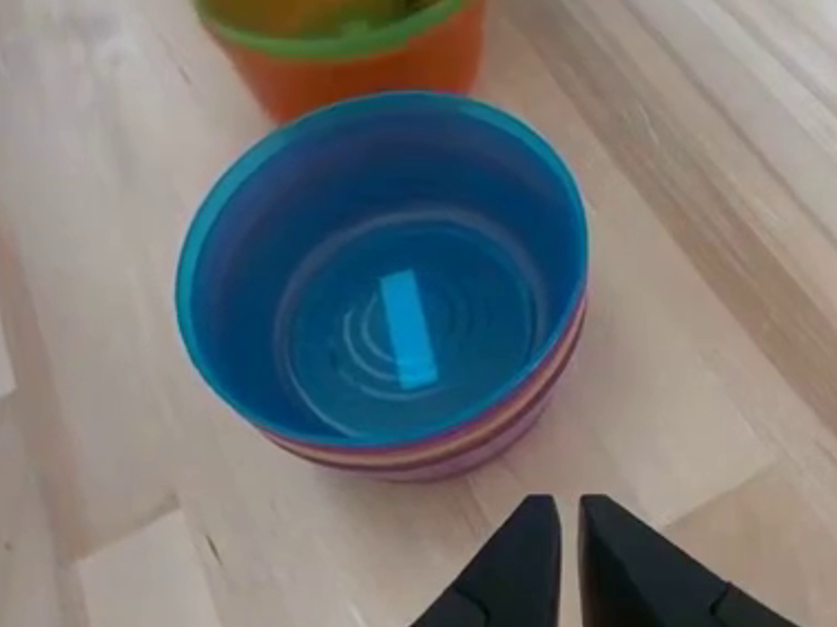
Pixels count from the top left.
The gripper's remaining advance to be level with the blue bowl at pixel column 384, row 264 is 6.1 inches.
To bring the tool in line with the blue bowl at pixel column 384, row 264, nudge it left.
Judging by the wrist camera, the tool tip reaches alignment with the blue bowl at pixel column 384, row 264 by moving up.
